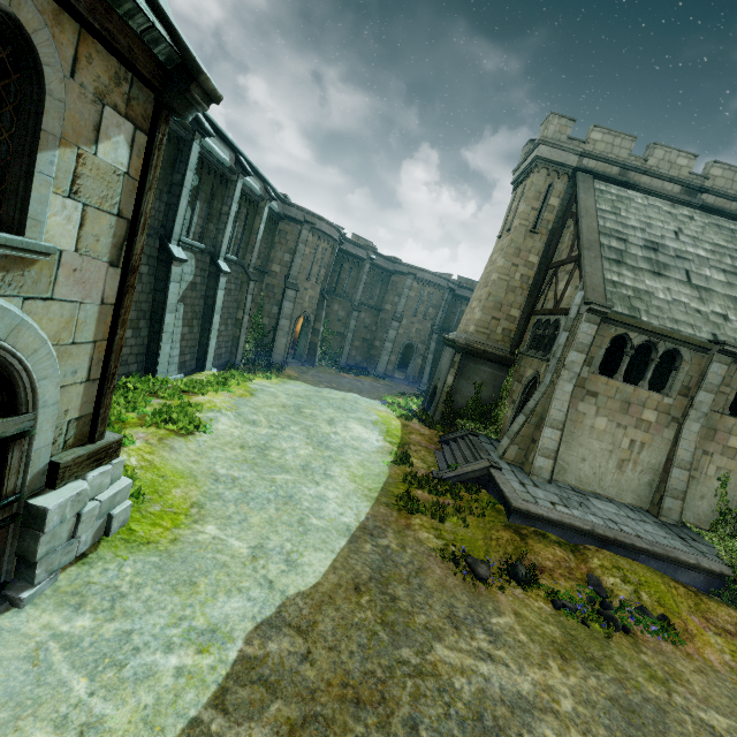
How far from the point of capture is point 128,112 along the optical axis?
4758 mm

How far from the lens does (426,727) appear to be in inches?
203

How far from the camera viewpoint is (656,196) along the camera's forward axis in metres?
18.2

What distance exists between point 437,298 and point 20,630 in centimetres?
3320

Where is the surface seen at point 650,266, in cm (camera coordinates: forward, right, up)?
(1532, 1171, 424)

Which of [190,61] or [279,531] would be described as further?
[279,531]

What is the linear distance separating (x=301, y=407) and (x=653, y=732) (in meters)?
13.4

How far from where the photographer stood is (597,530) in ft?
35.7

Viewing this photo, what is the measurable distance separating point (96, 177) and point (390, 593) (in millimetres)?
8459

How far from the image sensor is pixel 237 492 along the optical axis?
30.2 ft

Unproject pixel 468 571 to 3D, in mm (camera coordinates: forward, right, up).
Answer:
(8891, 2403, -4904)

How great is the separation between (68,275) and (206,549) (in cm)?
530

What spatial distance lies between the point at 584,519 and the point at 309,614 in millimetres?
9135

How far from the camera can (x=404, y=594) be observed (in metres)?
7.64

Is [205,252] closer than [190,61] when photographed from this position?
No

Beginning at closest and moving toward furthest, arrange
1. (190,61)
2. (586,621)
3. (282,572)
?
(190,61)
(282,572)
(586,621)

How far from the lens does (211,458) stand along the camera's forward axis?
1026cm

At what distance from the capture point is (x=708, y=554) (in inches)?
455

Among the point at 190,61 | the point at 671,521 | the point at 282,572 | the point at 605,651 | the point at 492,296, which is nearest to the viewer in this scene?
the point at 190,61

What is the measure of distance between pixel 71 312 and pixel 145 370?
998cm

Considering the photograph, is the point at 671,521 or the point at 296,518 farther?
the point at 671,521

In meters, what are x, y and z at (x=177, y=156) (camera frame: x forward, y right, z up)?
(12.69, -6.56, 7.32)

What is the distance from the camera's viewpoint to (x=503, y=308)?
758 inches
